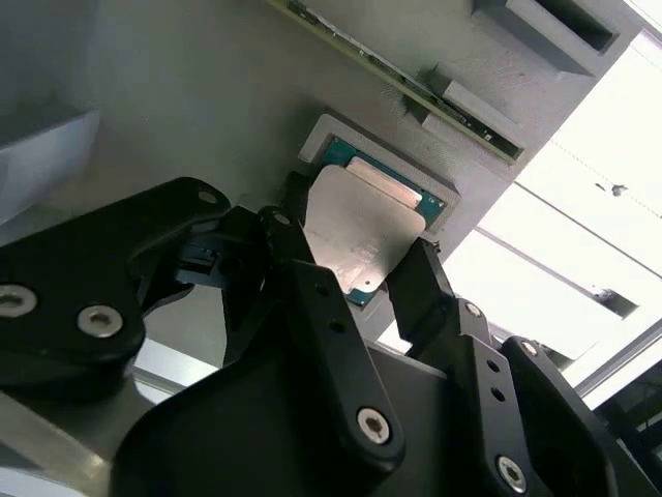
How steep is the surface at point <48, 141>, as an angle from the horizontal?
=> 87°
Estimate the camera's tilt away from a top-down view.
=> 29°
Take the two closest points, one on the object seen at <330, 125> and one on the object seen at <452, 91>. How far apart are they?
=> 21 millimetres
